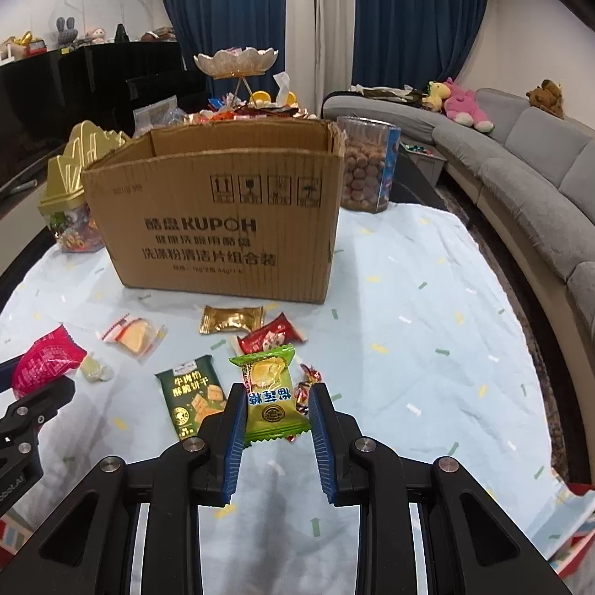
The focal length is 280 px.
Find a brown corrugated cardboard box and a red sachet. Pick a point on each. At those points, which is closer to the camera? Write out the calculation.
Brown corrugated cardboard box: at (222, 207), depth ≈ 20.7 cm
Red sachet: at (280, 331), depth ≈ 23.9 cm
Depths: 20.7 < 23.9
Closer: brown corrugated cardboard box
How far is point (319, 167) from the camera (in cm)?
17.2
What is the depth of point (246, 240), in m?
0.230
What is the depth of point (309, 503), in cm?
16.2
